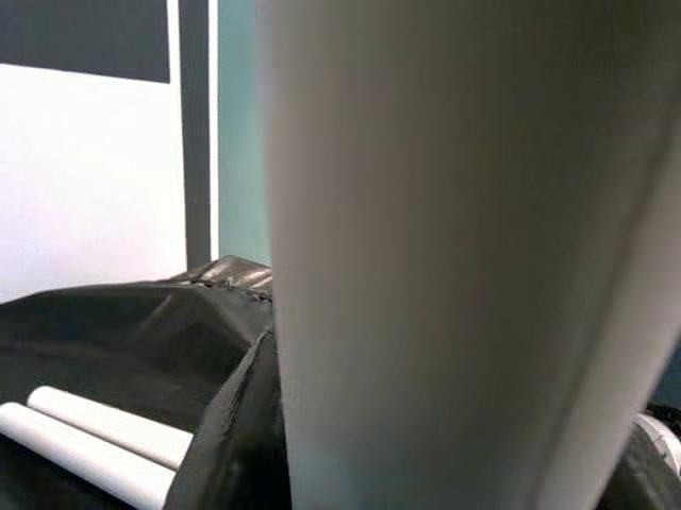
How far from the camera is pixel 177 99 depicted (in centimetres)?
65.5

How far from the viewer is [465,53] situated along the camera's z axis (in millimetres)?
39

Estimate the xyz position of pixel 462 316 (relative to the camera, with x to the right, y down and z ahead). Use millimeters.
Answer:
(12, 6, 46)

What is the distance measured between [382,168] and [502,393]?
3.0cm

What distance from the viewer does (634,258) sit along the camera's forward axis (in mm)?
44

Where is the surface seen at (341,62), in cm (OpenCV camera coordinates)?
(-0.1, -2.0, 4.2)

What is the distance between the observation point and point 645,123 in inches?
1.51

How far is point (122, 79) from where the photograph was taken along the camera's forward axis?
56.7 centimetres

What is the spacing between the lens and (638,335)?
50 millimetres

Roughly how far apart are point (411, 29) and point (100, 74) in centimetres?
63.2

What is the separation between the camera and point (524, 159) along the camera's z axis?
40 mm

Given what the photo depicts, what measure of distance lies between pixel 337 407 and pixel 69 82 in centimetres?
60.9

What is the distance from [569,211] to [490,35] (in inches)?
0.72

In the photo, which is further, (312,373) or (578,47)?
(312,373)

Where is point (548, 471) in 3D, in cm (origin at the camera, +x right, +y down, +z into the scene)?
(2.8, 2.9, 5.8)

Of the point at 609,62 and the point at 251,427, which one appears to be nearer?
the point at 609,62

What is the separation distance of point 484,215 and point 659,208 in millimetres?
17

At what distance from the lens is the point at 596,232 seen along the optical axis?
0.140 feet

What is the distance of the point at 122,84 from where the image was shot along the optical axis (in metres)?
0.570
